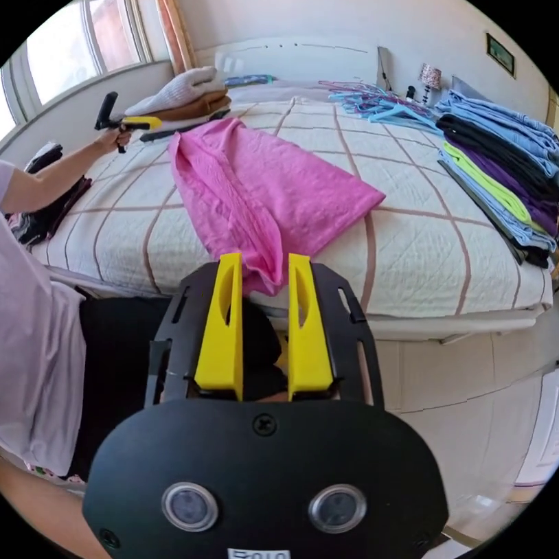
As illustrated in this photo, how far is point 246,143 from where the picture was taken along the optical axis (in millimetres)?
363

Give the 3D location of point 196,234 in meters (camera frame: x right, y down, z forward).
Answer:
(-0.128, -0.070, 0.273)

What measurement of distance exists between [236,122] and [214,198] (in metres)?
0.31

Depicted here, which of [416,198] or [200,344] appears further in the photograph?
[416,198]

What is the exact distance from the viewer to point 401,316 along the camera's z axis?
26.4 centimetres

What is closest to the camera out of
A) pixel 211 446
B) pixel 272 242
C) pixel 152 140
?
pixel 211 446

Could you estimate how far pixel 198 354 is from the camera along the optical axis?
0.214ft

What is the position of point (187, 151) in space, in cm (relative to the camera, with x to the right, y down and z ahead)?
(-20.9, -29.7, 35.5)

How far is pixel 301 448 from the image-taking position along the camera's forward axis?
3.9cm

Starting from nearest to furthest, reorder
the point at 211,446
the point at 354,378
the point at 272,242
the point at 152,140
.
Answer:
the point at 211,446, the point at 354,378, the point at 272,242, the point at 152,140

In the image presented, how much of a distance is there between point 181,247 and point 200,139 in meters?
0.31

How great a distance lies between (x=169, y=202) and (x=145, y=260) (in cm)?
11.9

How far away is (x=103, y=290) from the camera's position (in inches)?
14.58

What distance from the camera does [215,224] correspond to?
26.1 centimetres

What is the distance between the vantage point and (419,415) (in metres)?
0.54

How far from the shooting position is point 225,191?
27.9cm

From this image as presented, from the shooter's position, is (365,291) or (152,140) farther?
(152,140)

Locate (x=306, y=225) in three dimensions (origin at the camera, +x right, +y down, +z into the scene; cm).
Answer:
(3.5, -6.8, 23.7)

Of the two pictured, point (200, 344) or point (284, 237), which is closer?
point (200, 344)

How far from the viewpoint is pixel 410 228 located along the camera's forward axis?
25.4 centimetres

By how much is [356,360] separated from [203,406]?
0.184 feet

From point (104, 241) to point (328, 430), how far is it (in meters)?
0.48

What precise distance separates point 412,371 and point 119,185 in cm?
122.2
